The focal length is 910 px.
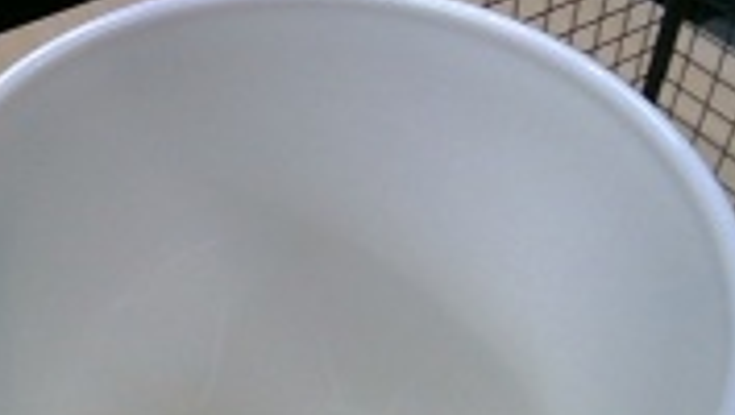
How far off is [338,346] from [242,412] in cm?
1.8

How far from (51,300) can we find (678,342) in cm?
5.6

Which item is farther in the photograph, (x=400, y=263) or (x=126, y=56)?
(x=400, y=263)

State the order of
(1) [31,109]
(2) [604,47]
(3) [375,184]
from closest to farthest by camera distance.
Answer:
1. (1) [31,109]
2. (3) [375,184]
3. (2) [604,47]

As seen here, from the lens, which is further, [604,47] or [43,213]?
[604,47]

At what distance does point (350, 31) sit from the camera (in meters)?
0.09

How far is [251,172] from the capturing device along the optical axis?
0.320 feet

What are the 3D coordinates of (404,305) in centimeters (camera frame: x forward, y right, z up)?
(10.9, 0.4, -1.1)

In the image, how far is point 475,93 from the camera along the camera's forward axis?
0.292 ft

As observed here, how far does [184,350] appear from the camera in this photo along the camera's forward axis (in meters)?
0.11

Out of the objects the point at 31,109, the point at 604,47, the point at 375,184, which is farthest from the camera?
the point at 604,47

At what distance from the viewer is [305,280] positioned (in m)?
0.11

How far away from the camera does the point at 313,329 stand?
4.63 inches

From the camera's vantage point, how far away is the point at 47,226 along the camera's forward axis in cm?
8.3

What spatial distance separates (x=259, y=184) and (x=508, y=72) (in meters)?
0.03

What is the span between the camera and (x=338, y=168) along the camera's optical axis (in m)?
0.10

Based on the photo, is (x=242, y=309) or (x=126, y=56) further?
(x=242, y=309)

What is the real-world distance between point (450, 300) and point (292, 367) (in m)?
0.03

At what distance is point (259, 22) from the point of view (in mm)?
86

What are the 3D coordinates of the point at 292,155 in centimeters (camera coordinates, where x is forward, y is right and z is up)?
(9.7, -0.8, 0.6)

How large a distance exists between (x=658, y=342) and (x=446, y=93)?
29 millimetres

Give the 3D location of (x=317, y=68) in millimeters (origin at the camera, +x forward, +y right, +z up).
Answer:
(90, -5, 14)
